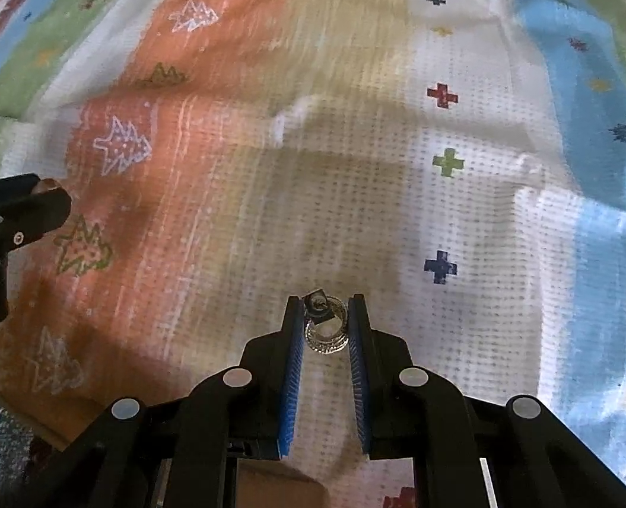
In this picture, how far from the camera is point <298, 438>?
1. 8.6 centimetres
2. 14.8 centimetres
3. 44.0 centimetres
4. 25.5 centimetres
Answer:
2
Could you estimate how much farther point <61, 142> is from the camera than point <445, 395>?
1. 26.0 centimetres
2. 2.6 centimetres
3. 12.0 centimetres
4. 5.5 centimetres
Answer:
3
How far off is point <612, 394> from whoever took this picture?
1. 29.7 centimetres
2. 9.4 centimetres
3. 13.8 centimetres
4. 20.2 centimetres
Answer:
3
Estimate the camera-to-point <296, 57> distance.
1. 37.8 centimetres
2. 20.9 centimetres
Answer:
2
